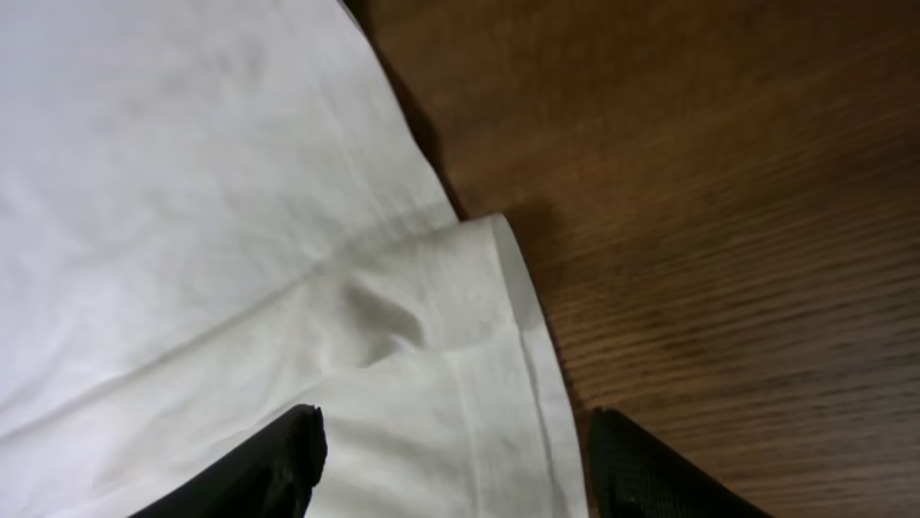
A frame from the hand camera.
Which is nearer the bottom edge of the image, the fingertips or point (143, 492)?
Point (143, 492)
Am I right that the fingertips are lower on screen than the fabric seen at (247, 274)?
Yes
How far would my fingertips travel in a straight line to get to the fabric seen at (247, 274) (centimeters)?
Roughly 13.0 centimeters
